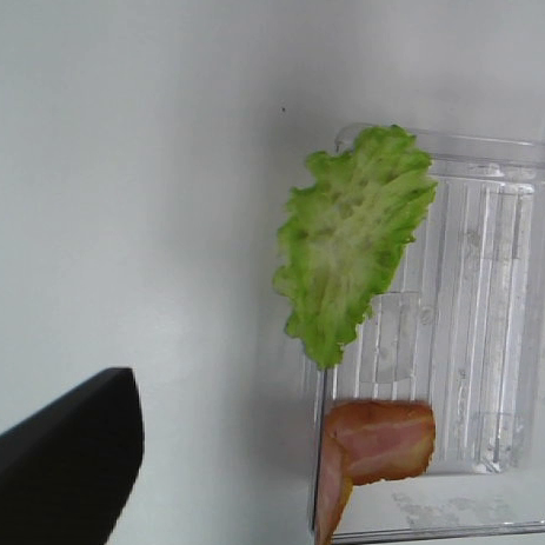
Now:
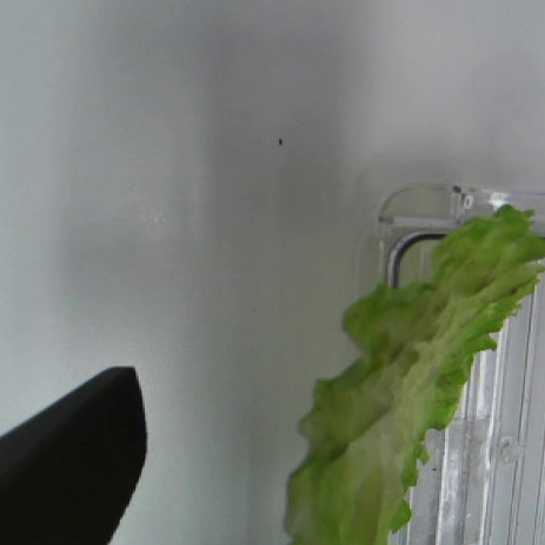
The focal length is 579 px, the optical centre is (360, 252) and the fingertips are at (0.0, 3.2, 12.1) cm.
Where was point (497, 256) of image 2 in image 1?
[396, 159]
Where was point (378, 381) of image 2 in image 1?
[326, 211]
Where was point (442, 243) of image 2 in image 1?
[356, 138]
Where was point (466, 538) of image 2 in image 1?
[399, 375]
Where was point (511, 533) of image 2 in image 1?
[431, 375]
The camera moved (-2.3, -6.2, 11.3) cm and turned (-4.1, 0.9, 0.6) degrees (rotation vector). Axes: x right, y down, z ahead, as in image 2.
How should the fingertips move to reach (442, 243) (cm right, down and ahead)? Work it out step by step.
Match in image 1: (356, 138)
Lens distortion: small
With the camera's turn undone = (356, 138) rotated by (4.1, -0.9, -0.6) degrees = (345, 94)
Parallax in y = 94 − 243 = -149 px
Pixels from centre = 94 − 252 = -158 px
Depth = (focal length × move down − pixels from centre × move ahead) ÷ parallax = (579 × (-6.2) − (-158) × 11.3) ÷ (-149) = (-3589.8 − (-1785.4)) ÷ (-149) = -1804.4 ÷ (-149) = 12.1 cm
Right of the camera = (x − centre x) × depth ÷ focal length = (442 − 360) × 12.1 ÷ 579 = 1.7 cm
Down from the camera = (y − centre y) × depth ÷ focal length = (243 − 252) × 12.1 ÷ 579 = -0.2 cm
Offset = (right, down, depth) − fingertips = (1.7, -0.2, 12.1) − (0.0, 3.2, 12.1) = (1.7, -3.4, 0.0) cm
Between the fingers? no
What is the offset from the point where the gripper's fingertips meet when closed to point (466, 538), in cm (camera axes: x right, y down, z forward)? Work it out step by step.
Match in image 1: (399, 375)
Lens distortion: small
With the camera's turn undone = (399, 375) rotated by (4.1, -0.9, -0.6) degrees = (390, 332)
Parallax in y = 332 − 538 = -206 px
Pixels from centre = 332 − 252 = 80 px
Depth = (focal length × move down − pixels from centre × move ahead) ÷ parallax = (579 × (-6.2) − 80 × 11.3) ÷ (-206) = (-3589.8 − 904) ÷ (-206) = -4493.8 ÷ (-206) = 21.8 cm
Right of the camera = (x − centre x) × depth ÷ focal length = (466 − 360) × 21.8 ÷ 579 = 4.0 cm
Down from the camera = (y − centre y) × depth ÷ focal length = (538 − 252) × 21.8 ÷ 579 = 10.8 cm
Offset = (right, down, depth) − fingertips = (4.0, 10.8, 21.8) − (0.0, 3.2, 12.1) = (4.0, 7.6, 9.7) cm
Between the fingers? no
